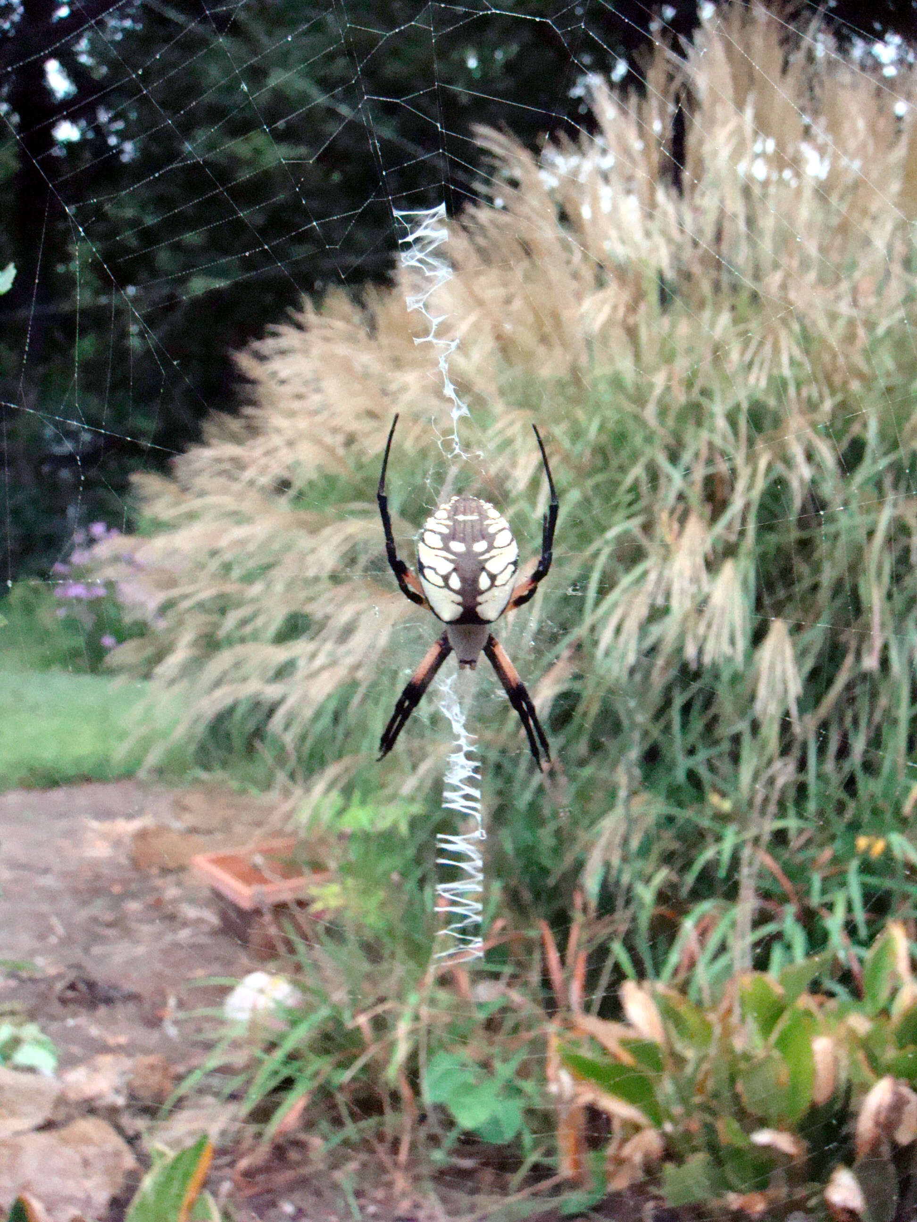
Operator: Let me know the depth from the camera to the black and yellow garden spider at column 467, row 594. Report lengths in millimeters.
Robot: approximately 195 millimeters
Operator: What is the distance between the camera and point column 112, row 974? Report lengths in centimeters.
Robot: approximately 23.2 centimeters
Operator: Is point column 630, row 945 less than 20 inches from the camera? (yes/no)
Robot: yes
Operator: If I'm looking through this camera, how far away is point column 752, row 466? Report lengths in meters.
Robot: approximately 0.213 meters
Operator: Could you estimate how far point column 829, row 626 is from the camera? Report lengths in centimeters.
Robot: approximately 21.8 centimeters
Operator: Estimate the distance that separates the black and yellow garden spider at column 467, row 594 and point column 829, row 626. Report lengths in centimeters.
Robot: approximately 7.6 centimeters
